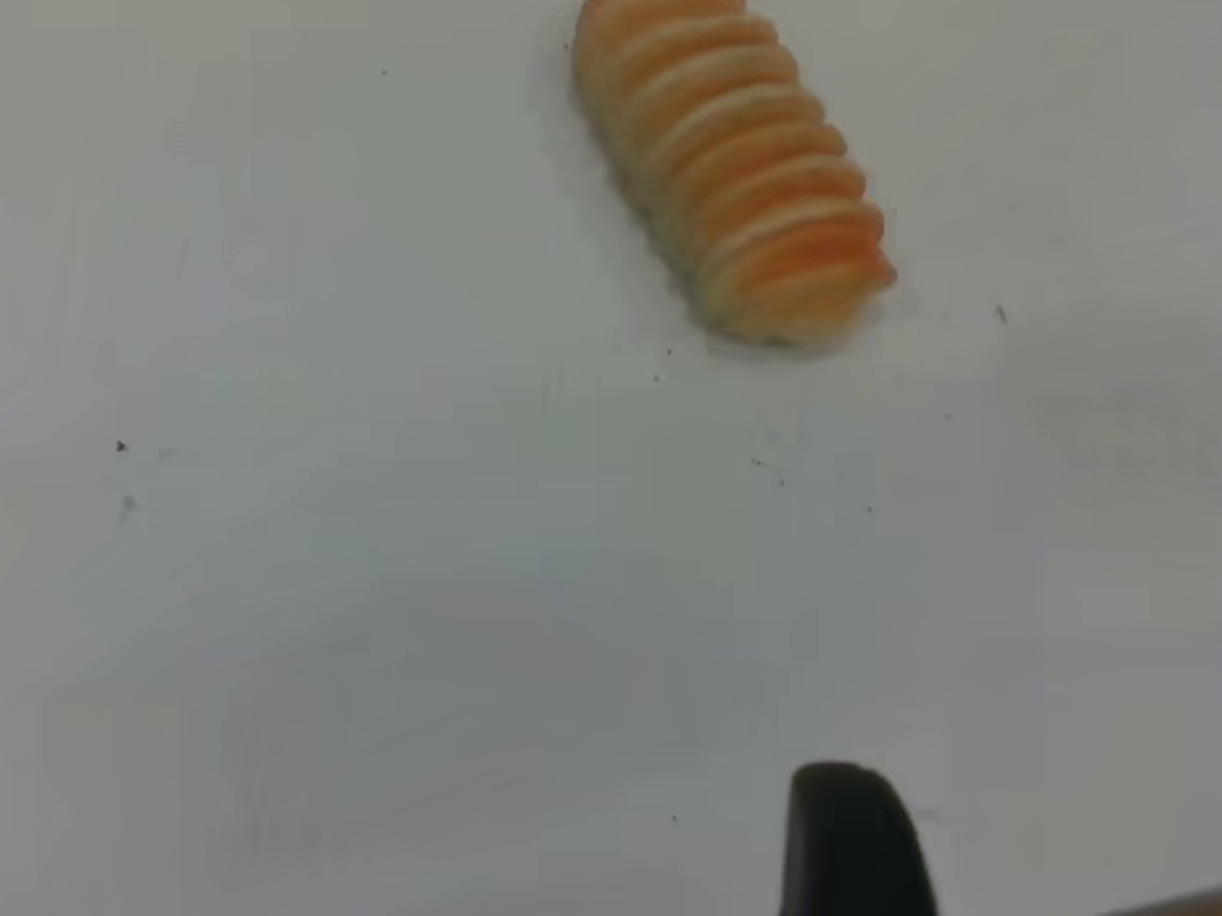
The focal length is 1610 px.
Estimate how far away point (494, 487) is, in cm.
47.9
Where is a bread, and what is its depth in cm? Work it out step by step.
Location: (745, 188)
Edge pixels: (637, 207), (815, 98)
Size in the image = √((815 - 637)² + (207 - 98)²) = 209 px
Actual size ≈ 6.3 cm
Depth = focal length · actual size / size in the image = 1610 · 6.3 / 209 = 48.5 cm
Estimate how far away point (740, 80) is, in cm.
49.8
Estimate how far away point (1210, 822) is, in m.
0.425
